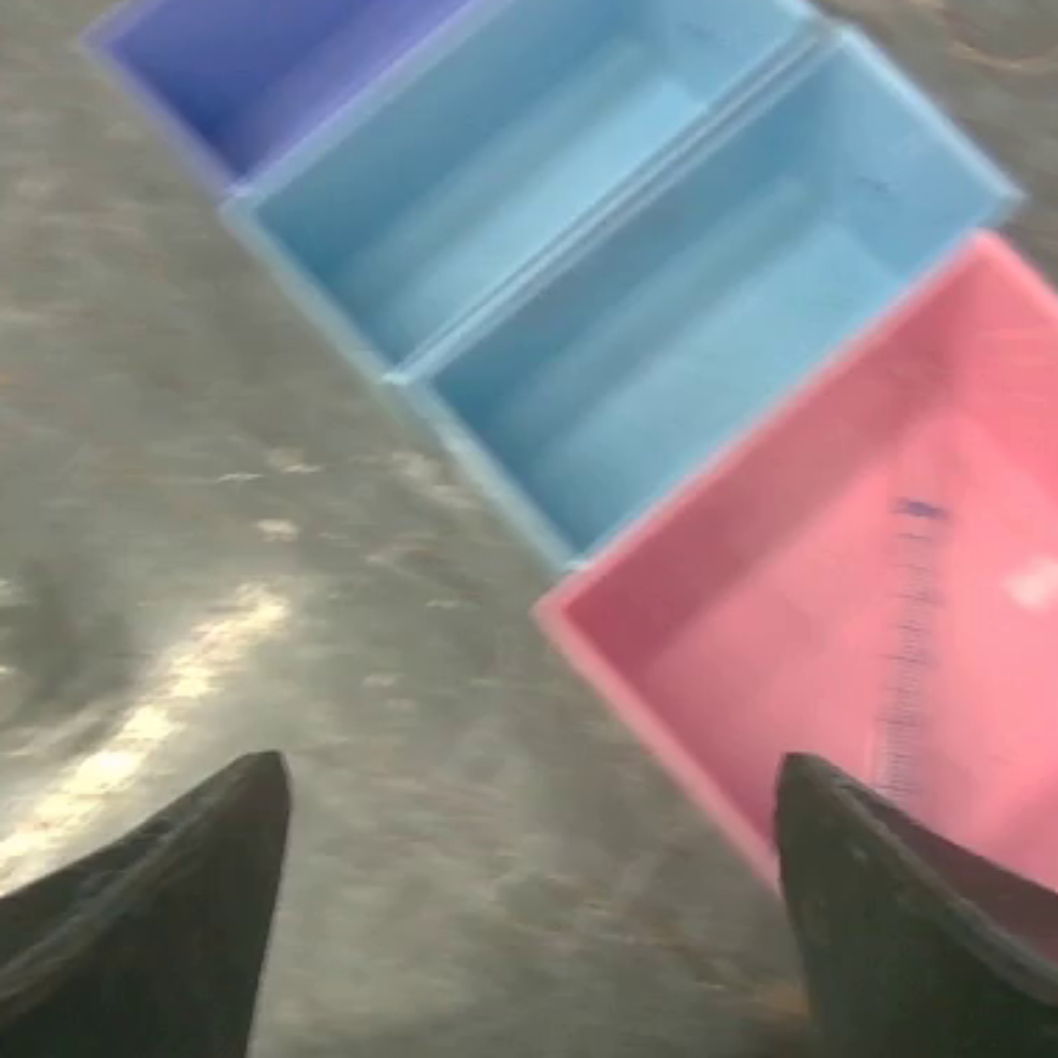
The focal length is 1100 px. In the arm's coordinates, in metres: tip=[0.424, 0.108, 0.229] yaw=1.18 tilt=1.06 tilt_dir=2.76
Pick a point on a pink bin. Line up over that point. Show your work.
Pink bin: at (972, 576)
Where the gripper would land: (548, 822)
Error right in the picture: about 0.143 m
Error up in the picture: about 0.078 m
Picture right, in the arm's axes = (cos(yaw), sin(yaw)) = (cos(1.18), sin(1.18)) = (0.381, 0.925)
Picture up, in the arm's axes = (-sin(yaw), cos(yaw)) = (-0.925, 0.381)
Move = error right * picture right + error up * picture up = 0.143 * (0.381, 0.925) + 0.078 * (-0.925, 0.381) = (-0.018, 0.162) m
Target = tip + move = (0.424, 0.108) + (-0.018, 0.162) = (0.406, 0.270) m
Distance to move = sqrt((-0.018)^2 + 0.162^2) = 0.163 m
Lined up to begin with (within 0.02 m)? 0.163 >= 0.02, so no
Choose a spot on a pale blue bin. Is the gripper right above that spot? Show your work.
Pale blue bin: at (635, 357)
Where the gripper would land: (548, 822)
Error right in the picture: about 0.032 m
Error up in the picture: about 0.157 m
Picture right, in the arm's axes = (cos(yaw), sin(yaw)) = (cos(1.18), sin(1.18)) = (0.381, 0.925)
Picture up, in the arm's axes = (-sin(yaw), cos(yaw)) = (-0.925, 0.381)
Move = error right * picture right + error up * picture up = 0.032 * (0.381, 0.925) + 0.157 * (-0.925, 0.381) = (-0.133, 0.089) m
Target = tip + move = (0.424, 0.108) + (-0.133, 0.089) = (0.291, 0.197) m
Distance to move = sqrt((-0.133)^2 + 0.089^2) = 0.160 m
Lined up (within 0.02 m)? 0.160 >= 0.02, so no
